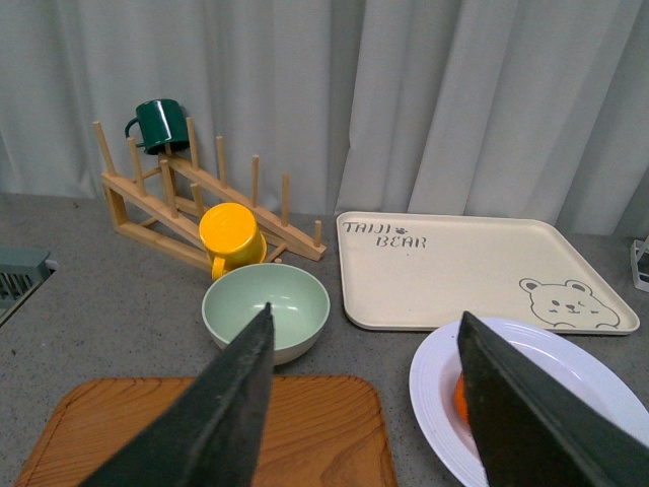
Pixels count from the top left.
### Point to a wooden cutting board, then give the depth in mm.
(x=322, y=431), 369mm

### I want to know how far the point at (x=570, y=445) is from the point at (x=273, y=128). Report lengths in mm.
638mm

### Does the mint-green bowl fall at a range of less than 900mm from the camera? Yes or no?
yes

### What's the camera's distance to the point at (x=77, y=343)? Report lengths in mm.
452mm

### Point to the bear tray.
(x=477, y=265)

